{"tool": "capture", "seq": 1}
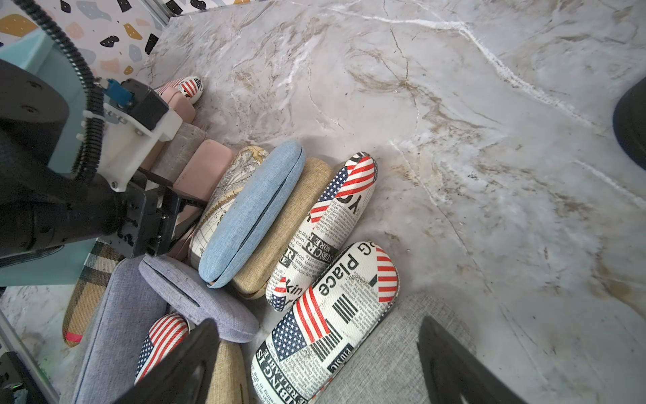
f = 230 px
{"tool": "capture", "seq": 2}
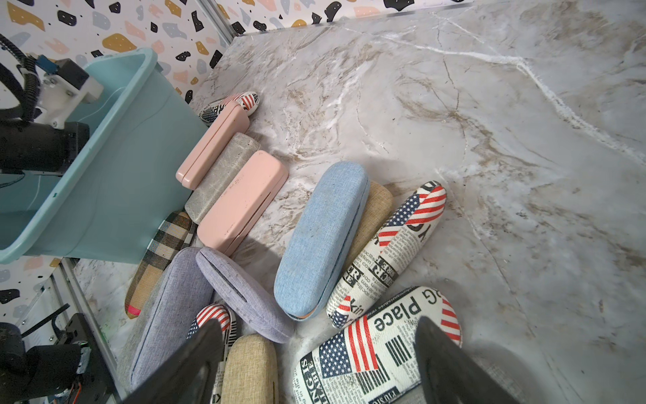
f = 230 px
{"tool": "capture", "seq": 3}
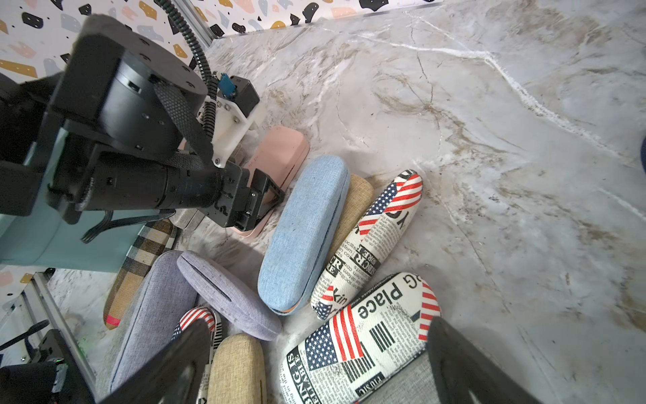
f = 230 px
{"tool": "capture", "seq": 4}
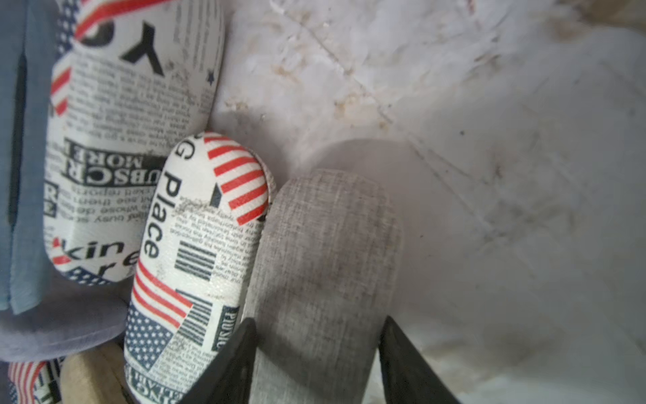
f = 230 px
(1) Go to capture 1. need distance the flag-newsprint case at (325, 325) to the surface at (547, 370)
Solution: 16.1 cm
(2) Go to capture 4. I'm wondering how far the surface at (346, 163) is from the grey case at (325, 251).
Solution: 4.5 cm
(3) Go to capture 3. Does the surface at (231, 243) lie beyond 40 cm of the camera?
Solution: no
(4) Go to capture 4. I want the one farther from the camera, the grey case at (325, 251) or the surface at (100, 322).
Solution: the surface at (100, 322)
